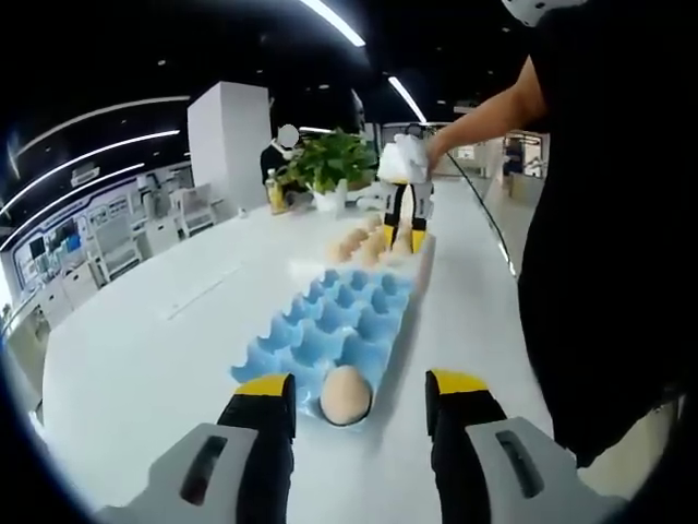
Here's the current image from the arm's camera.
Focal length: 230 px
Q1. From where this photo was taken, how far away is point (364, 313)?
A1. 263 millimetres.

Q2. From where this photo was taken, how far away is point (493, 354)?
A2. 221 millimetres.

Q3. From where this photo was taken, how far away is point (244, 174)?
A3. 2928 millimetres.

Q4. From where this photo was taken, how far away is point (237, 173)?
A4. 2813 millimetres.

Q5. From where this photo was taken, how far away is point (202, 276)?
A5. 472 millimetres.

Q6. From where this photo was taken, how far away is point (223, 168)?
A6. 2675 millimetres.

